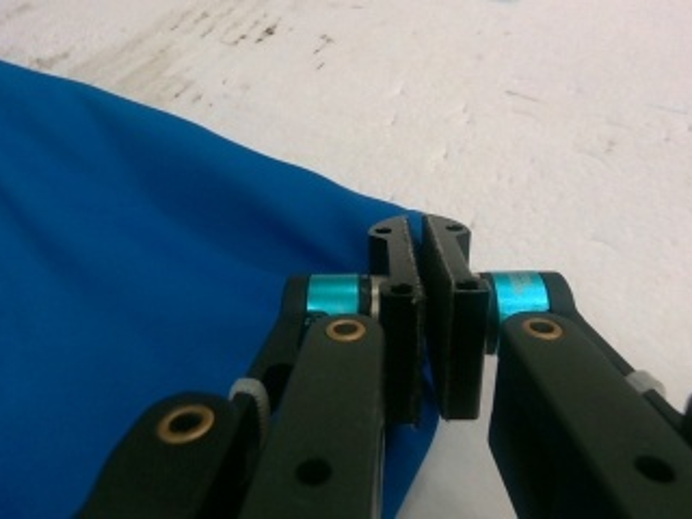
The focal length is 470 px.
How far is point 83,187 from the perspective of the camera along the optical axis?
7.20 inches

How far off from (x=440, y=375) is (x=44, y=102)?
209 millimetres

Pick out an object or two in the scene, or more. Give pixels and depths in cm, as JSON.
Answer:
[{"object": "blue cloth", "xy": [104, 249], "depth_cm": 16.5}, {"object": "foam sheet", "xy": [610, 130], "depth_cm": 16.6}]

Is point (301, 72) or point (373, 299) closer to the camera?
point (373, 299)

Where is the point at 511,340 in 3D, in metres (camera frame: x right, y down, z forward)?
(0.025, 0.012, 0.069)

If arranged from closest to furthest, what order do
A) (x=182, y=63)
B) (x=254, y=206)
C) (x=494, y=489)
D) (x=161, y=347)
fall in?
(x=494, y=489), (x=161, y=347), (x=254, y=206), (x=182, y=63)

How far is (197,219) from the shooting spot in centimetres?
16.7

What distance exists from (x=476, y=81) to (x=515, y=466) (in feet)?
0.542

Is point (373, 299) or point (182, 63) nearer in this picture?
point (373, 299)

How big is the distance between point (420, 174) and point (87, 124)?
0.138 m

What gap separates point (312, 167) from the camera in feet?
0.577

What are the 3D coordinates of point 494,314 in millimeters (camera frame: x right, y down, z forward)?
(27, 10, 85)

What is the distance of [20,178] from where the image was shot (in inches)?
7.44

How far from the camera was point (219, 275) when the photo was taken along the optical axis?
0.152m

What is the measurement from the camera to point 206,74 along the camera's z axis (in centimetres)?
22.2

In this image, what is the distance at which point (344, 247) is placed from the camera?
14.8cm

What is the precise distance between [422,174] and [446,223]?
0.198 feet

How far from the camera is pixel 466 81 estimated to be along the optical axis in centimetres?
19.4
